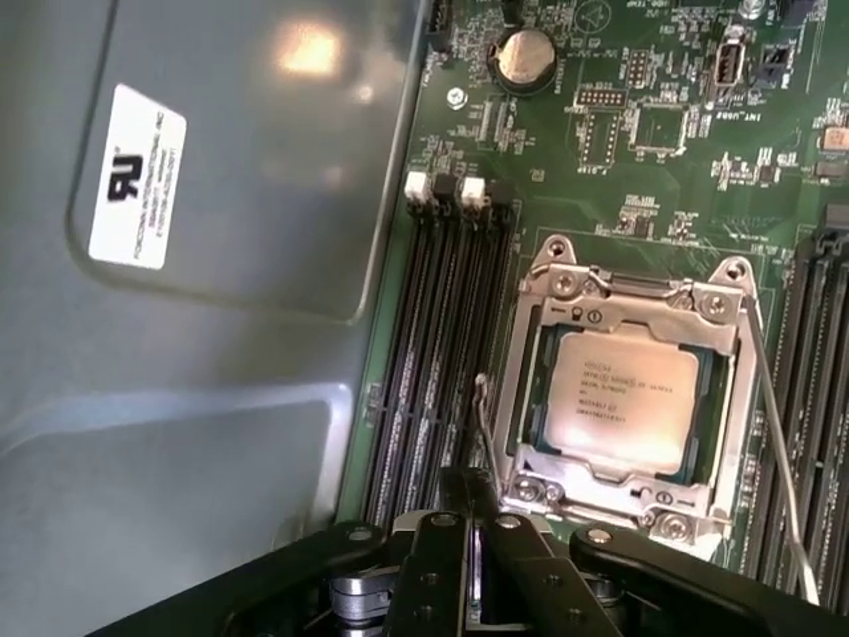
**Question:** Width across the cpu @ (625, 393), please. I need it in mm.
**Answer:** Approximately 43 millimetres

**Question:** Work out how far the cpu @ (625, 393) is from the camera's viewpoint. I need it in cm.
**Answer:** Approximately 16.4 centimetres

